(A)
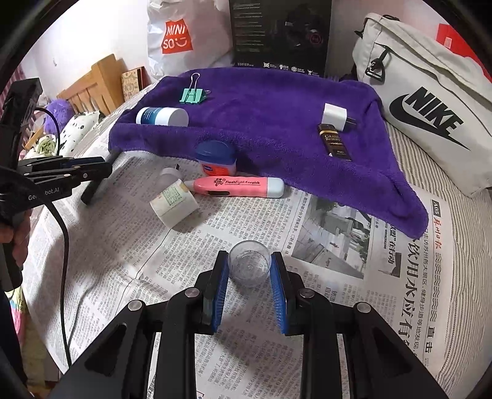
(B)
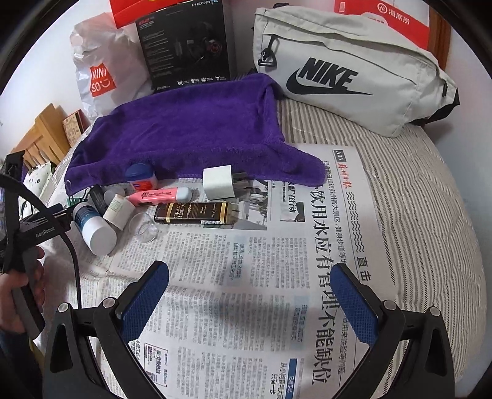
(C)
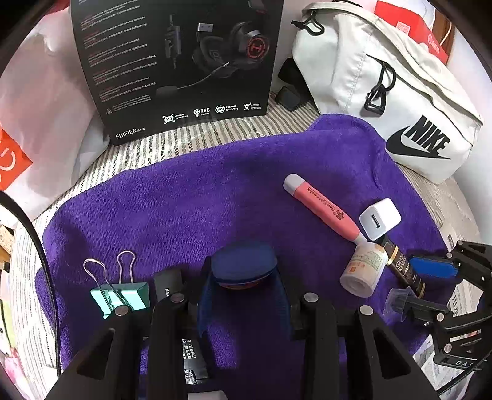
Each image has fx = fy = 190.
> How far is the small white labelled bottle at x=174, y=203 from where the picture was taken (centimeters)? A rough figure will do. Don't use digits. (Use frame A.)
Thirteen centimetres.
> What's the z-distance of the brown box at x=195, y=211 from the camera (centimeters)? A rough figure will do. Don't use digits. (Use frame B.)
Eighteen centimetres.
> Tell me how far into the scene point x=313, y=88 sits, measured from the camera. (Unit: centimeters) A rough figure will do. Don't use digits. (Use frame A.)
Twenty-four centimetres.
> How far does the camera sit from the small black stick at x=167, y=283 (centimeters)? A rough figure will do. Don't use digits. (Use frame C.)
Eleven centimetres.
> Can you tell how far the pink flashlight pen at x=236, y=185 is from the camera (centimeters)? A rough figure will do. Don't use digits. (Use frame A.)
Sixteen centimetres.
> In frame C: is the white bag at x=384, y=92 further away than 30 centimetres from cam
No.
